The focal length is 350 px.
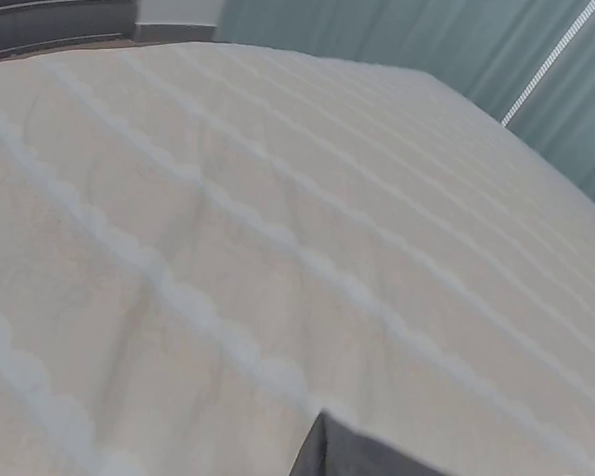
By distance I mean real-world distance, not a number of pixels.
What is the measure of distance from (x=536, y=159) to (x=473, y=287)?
3.021 feet

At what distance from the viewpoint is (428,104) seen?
75.6 centimetres

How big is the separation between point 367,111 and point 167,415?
1.593ft

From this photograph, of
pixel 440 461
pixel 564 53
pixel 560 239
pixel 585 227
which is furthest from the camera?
pixel 564 53

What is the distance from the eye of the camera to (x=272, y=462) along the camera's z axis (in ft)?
0.405

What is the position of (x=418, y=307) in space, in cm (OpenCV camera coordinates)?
(8.0, 4.5, 22.3)

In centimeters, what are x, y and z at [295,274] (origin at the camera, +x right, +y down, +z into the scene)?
(-0.2, 2.1, 20.9)

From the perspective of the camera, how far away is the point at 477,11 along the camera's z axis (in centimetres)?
119.4

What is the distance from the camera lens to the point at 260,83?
0.439 meters

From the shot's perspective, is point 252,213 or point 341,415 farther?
point 252,213

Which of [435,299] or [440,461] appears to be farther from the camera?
[435,299]

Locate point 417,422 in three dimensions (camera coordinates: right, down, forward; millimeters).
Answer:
(58, 94, 155)

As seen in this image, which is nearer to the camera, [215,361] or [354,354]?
[215,361]

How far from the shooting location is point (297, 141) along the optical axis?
346 mm

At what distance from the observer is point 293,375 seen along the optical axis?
0.157 m

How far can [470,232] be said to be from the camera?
1.089 ft

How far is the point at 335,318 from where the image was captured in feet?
0.631

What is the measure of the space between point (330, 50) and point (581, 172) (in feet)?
4.114

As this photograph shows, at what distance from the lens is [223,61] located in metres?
0.463

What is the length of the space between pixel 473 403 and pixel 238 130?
0.289m

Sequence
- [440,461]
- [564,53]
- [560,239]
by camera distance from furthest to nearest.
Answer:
[564,53], [560,239], [440,461]

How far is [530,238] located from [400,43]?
1347 mm

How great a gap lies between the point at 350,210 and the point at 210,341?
0.162 m
